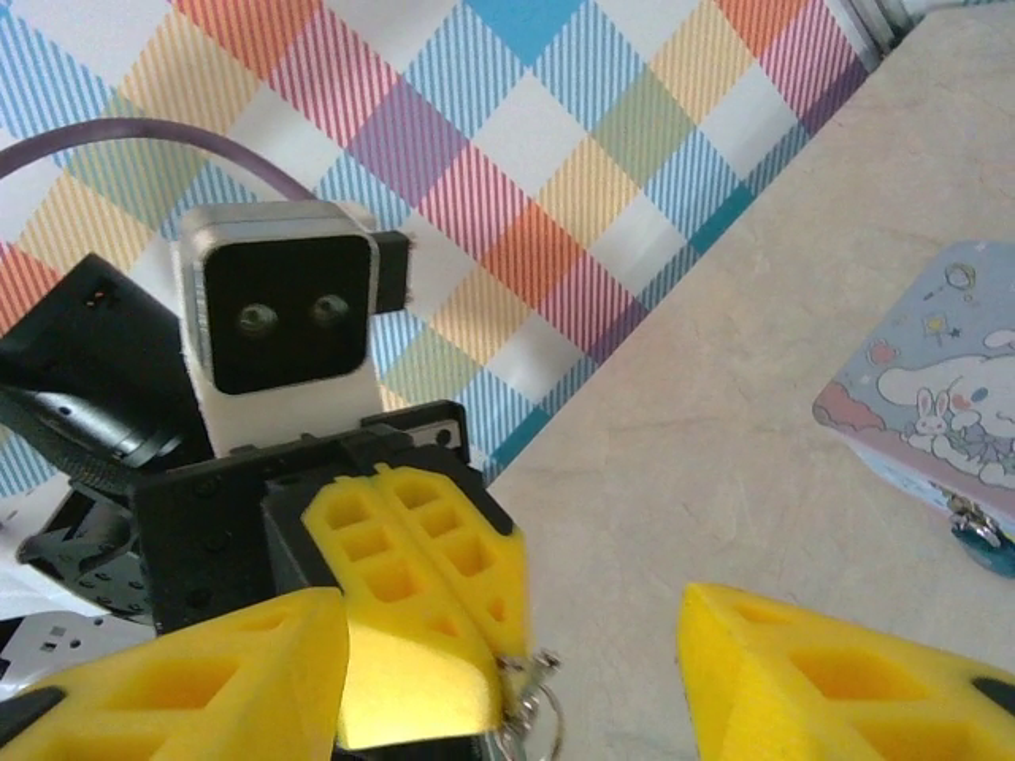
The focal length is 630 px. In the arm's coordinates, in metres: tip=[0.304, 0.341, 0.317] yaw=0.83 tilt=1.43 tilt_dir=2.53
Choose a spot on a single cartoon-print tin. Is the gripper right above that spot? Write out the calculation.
Single cartoon-print tin: pixel (936, 382)
Spot straight below the gripper: below the image
Offset right in the image ≈ 0.084 m
Offset up in the image ≈ 0.192 m
Image right, in the arm's axes = (cos(yaw), sin(yaw)) = (cos(0.83), sin(0.83)) = (0.675, 0.738)
Image up, in the arm's axes = (-sin(yaw), cos(yaw)) = (-0.738, 0.675)
Move = offset right × image right + offset up × image up = 0.084 × (0.675, 0.738) + 0.192 × (-0.738, 0.675) = (-0.085, 0.192) m
New position = tip + move = (0.304, 0.341) + (-0.085, 0.192) = (0.219, 0.533) m
Length of the move = √((-0.085)² + 0.192²) = 0.210 m
Lined up (within 0.02 m)? 0.210 ≥ 0.02, so no
